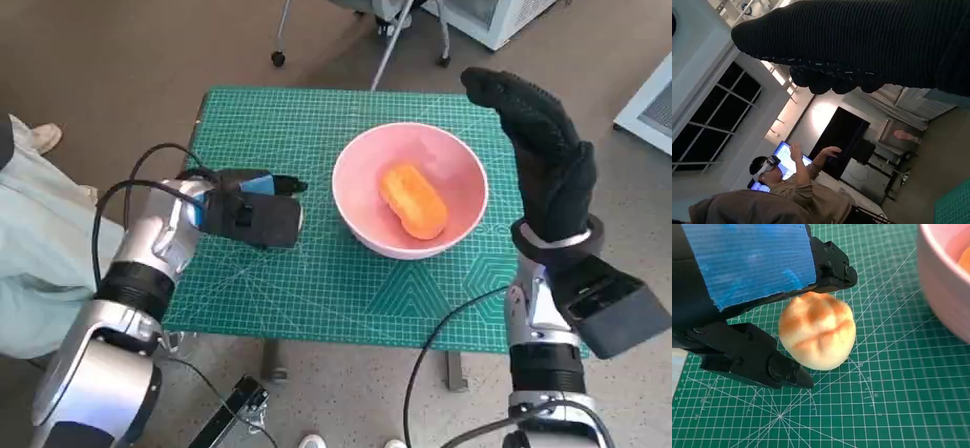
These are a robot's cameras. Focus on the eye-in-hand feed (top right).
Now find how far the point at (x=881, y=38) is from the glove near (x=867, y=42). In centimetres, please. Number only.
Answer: 0.5
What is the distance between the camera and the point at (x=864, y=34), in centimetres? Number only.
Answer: 6.4
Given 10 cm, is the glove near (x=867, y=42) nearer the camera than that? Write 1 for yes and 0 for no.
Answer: 1
